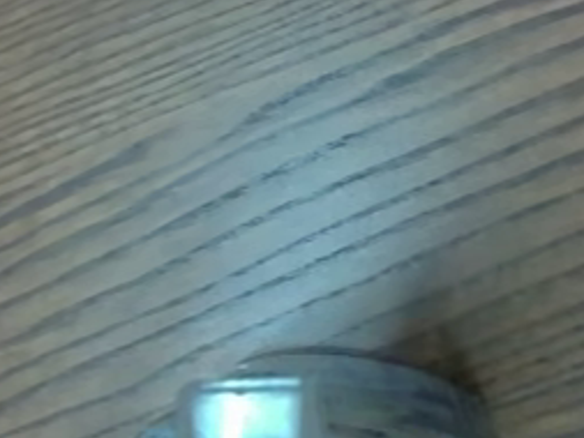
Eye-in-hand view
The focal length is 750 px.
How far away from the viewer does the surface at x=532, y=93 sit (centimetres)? 22.5 cm
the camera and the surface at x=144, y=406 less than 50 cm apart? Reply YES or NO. YES
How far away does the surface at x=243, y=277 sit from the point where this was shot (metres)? 0.233 m
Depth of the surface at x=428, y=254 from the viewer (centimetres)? 22.6 cm
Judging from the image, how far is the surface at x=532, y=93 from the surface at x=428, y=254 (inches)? 2.2 in
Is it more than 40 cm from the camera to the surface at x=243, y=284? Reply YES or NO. NO
